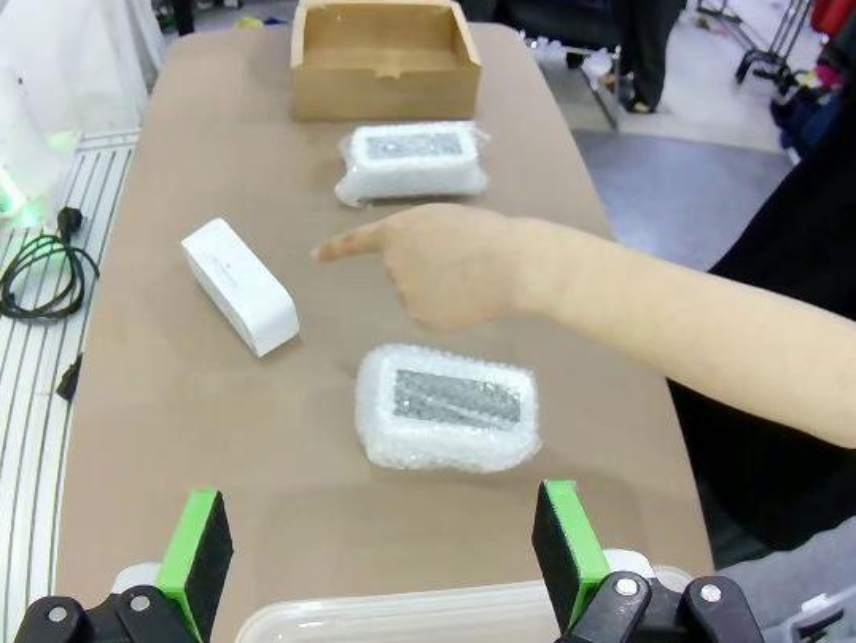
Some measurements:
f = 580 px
How wide is the bubble-wrapped white block at 430,408 from the gripper's point of view?
A: 9.4 cm
B: 5.7 cm
A
Whats the length of the bubble-wrapped white block at 430,408
A: 21.8 cm
B: 15.0 cm
B
